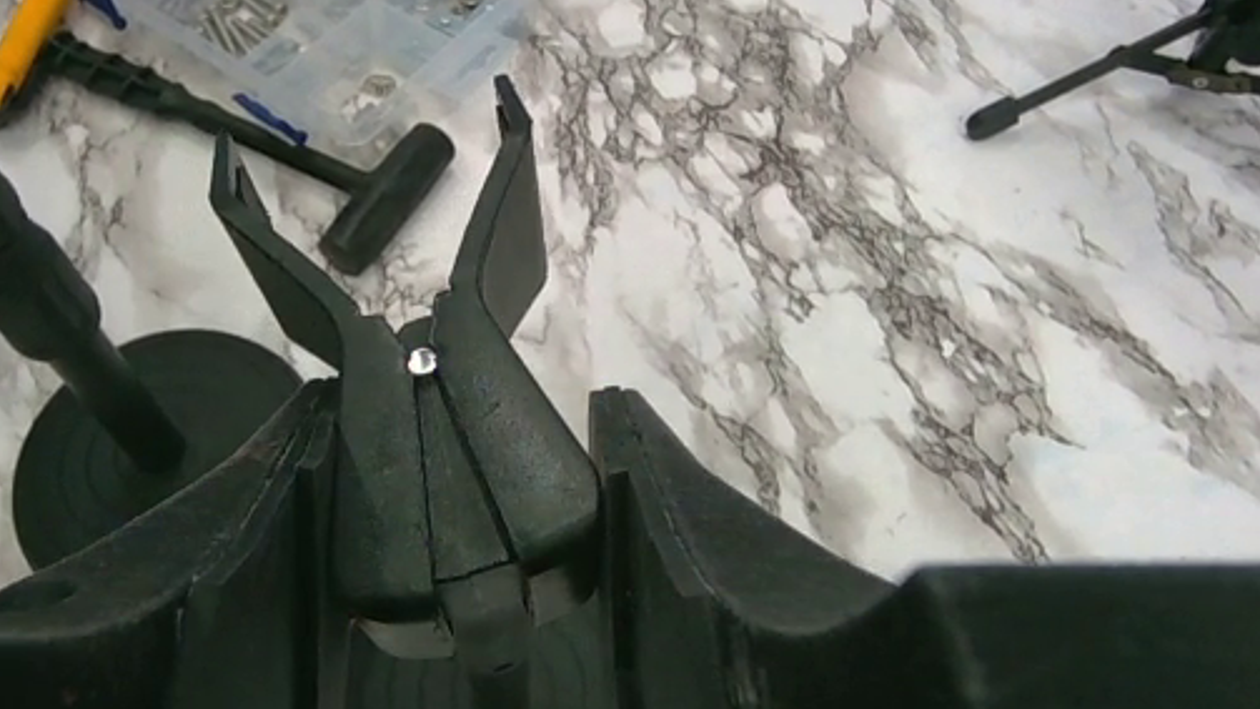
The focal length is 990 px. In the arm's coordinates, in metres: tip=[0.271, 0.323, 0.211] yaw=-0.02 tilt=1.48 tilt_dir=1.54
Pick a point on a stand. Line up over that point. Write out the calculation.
Stand: pixel (1256, 13)
Where the gripper would land: (480, 411)
Offset right in the image ≈ 0.316 m
Offset up in the image ≈ 0.246 m
Image right, in the arm's axes = (cos(yaw), sin(yaw)) = (cos(-0.02), sin(-0.02)) = (1.000, -0.020)
Image up, in the arm's axes = (-sin(yaw), cos(yaw)) = (0.020, 1.000)
Move = offset right * image right + offset up * image up = 0.316 * (1.000, -0.020) + 0.246 * (0.020, 1.000) = (0.321, 0.240) m
Goal = tip + move = (0.271, 0.323) + (0.321, 0.240) = (0.592, 0.563) m
Distance to move = sqrt(0.321^2 + 0.240^2) = 0.401 m
Already lined up (within 0.02 m)? 0.401 >= 0.02, so no
